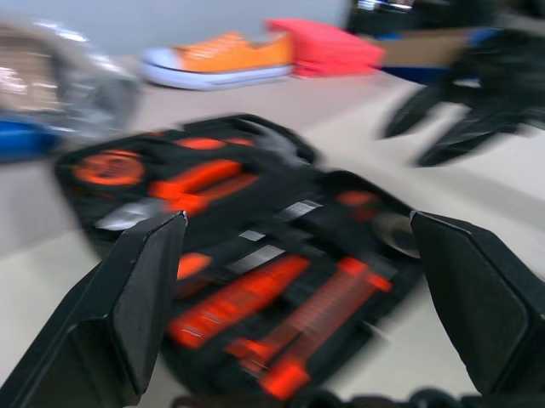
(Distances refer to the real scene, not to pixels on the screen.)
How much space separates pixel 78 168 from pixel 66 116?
2.37 inches

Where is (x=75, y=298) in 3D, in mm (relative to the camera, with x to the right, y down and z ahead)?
(-36, 17, 61)

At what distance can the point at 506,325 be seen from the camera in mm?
63

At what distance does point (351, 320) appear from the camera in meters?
0.219

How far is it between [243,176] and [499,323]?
25.8 centimetres

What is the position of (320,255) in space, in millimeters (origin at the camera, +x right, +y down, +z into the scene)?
(36, 38, 256)

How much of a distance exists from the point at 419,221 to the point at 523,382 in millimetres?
49

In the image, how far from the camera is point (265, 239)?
0.257 m

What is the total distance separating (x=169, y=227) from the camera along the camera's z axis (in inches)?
3.52

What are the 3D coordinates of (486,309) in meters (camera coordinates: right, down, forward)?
(0.044, 0.022, 0.069)

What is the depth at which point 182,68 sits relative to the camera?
1.606ft

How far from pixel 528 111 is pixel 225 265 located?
21.8 cm

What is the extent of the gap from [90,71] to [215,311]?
0.277m

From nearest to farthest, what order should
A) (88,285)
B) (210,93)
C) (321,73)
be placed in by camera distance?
(88,285)
(210,93)
(321,73)

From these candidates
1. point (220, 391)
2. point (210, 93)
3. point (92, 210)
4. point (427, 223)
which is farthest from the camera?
point (210, 93)

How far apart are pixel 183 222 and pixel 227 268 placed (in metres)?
0.133

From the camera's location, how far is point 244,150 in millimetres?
341

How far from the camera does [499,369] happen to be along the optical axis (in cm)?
6.5

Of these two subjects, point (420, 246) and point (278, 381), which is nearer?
point (420, 246)

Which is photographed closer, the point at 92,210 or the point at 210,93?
the point at 92,210

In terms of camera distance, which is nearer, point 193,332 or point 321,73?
point 193,332

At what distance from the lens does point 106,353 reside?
60mm

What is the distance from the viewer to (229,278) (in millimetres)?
225
